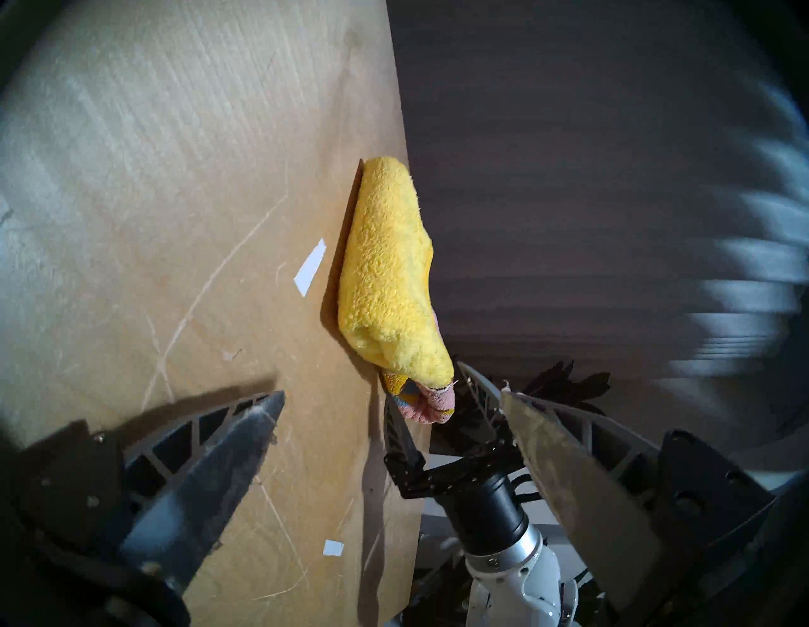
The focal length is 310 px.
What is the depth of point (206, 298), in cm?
11.0
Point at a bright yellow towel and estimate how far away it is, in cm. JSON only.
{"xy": [386, 321], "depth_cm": 20.3}
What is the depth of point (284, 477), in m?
0.160
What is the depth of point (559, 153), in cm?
89.8
